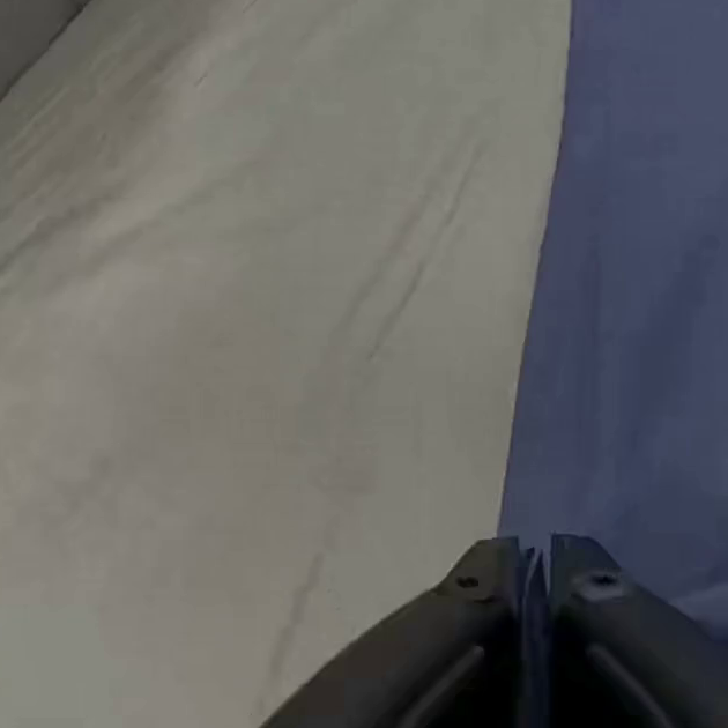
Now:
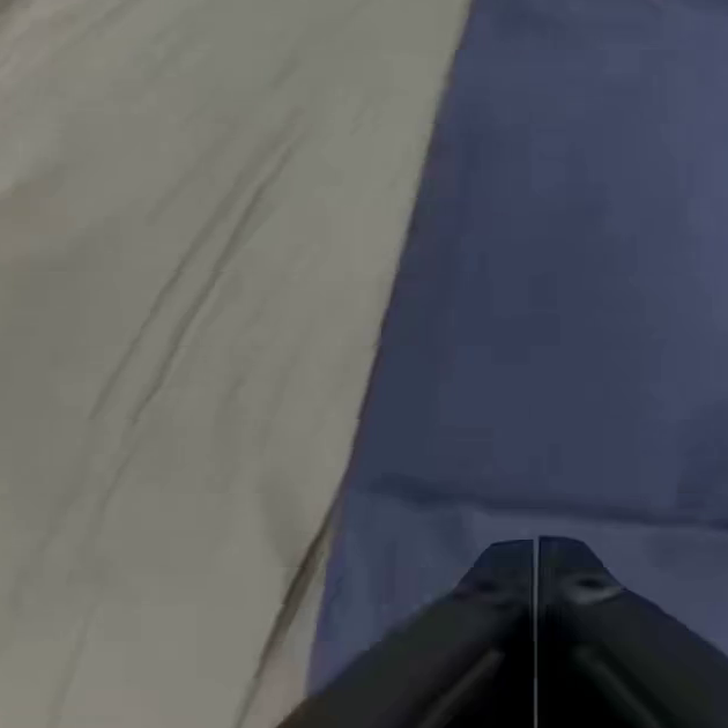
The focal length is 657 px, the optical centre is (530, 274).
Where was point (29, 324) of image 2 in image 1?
[262, 274]
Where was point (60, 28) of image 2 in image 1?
[251, 48]
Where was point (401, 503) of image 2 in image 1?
[678, 373]
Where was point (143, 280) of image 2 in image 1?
[382, 220]
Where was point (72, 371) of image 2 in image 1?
[314, 305]
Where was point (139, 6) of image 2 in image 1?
[327, 21]
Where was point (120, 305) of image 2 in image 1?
[360, 243]
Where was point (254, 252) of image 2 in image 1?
[491, 183]
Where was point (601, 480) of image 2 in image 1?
out of view
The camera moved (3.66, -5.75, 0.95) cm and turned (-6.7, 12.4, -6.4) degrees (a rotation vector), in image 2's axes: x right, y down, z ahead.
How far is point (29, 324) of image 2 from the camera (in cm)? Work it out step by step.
Same point in image 1: (262, 274)
Lens distortion: too large to triangulate
Depth ≈ 19.4 cm
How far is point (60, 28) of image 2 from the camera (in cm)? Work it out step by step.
Same point in image 1: (251, 48)
Lens distortion: too large to triangulate
Depth ≈ 27.1 cm
